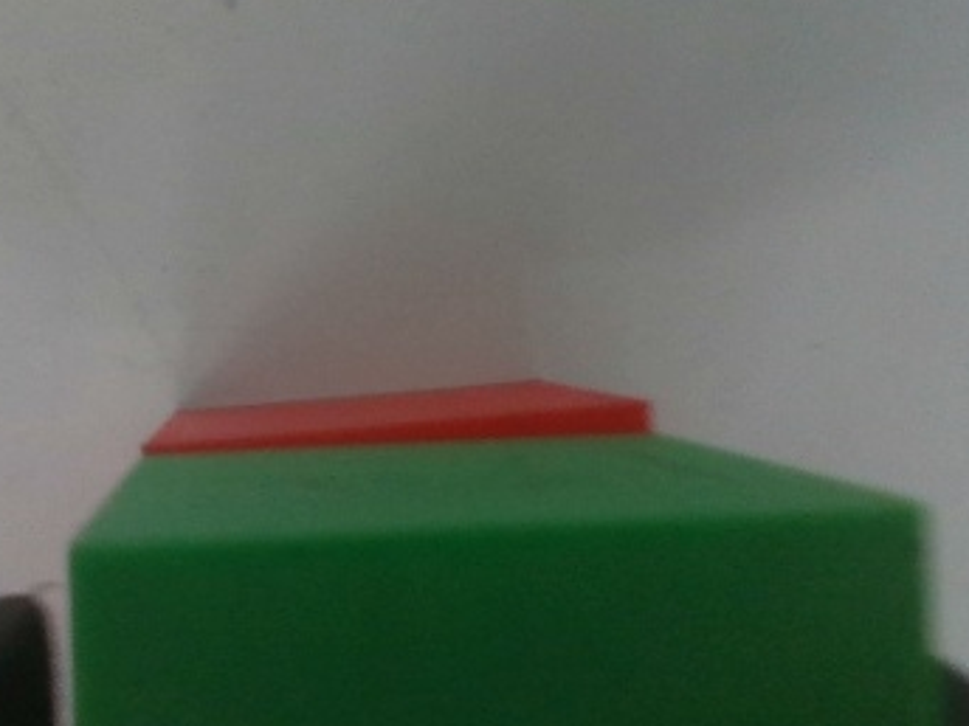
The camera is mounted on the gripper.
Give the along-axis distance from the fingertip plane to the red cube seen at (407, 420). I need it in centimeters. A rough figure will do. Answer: Approximately 4cm.
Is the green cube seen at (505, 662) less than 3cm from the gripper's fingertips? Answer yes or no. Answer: No.
